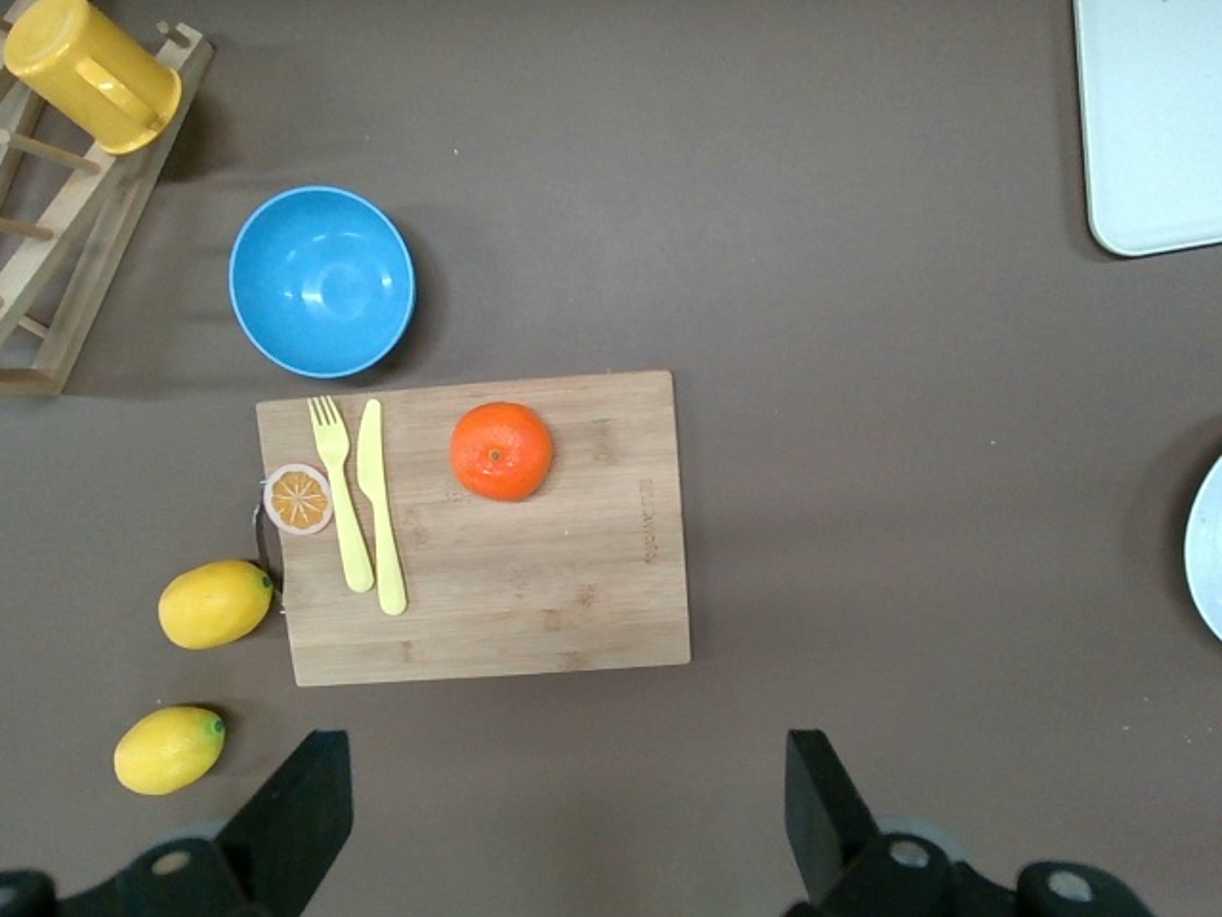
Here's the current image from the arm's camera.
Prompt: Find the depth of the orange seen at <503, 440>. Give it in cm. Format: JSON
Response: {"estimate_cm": 52.6}

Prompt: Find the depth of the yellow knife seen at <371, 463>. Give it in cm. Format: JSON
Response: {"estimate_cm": 58.3}

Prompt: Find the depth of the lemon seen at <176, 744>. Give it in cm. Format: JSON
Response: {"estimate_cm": 58.6}

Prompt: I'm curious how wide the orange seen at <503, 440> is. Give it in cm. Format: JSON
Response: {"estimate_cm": 7.3}

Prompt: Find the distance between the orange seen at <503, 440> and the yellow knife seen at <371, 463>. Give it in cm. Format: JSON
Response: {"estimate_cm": 12.8}

